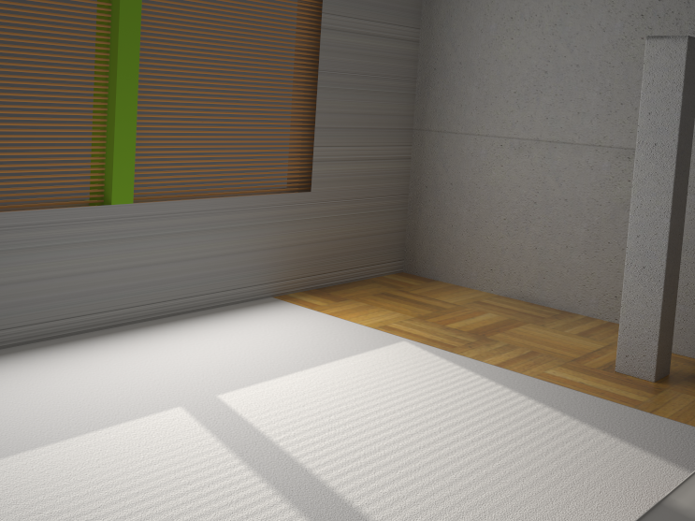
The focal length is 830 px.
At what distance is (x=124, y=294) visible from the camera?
14.6ft

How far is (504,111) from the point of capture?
18.5ft

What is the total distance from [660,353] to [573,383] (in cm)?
49

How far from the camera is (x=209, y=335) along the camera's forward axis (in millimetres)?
4435

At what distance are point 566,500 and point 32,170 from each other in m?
2.79

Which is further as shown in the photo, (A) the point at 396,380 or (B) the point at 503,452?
(A) the point at 396,380

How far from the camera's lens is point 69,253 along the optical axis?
4139mm

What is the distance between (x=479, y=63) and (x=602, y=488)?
3.44 metres

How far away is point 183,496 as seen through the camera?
8.99ft

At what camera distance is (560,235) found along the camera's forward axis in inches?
216

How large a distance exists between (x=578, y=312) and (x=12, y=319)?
3445 mm

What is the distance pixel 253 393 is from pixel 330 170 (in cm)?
222

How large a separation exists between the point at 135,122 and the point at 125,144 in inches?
5.1

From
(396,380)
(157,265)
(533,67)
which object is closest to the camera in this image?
(396,380)

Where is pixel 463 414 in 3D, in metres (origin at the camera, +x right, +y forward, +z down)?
(0.49, 3.62, 0.64)

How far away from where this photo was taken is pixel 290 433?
328 cm

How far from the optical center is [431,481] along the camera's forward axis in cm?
299

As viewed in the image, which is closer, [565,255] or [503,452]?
[503,452]

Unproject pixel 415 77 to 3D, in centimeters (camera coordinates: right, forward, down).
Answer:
(51, 606, -136)

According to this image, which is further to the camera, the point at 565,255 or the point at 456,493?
the point at 565,255

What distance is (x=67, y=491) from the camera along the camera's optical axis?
2702 millimetres

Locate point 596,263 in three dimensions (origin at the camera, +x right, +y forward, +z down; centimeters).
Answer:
(157, 536, 1)

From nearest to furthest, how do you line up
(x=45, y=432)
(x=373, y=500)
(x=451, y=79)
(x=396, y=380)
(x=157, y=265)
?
(x=373, y=500)
(x=45, y=432)
(x=396, y=380)
(x=157, y=265)
(x=451, y=79)
